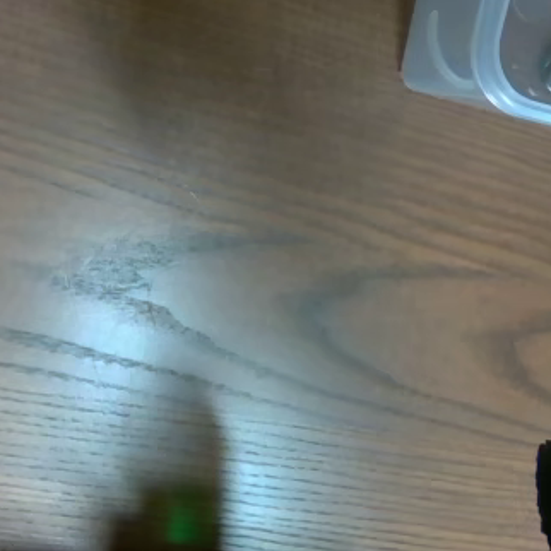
How would the gripper need to translate, in its own coordinates, for its tips to touch the container at pixel x=519, y=33 in m?
=> 0.114 m to the right, 0.057 m up, 0.205 m forward
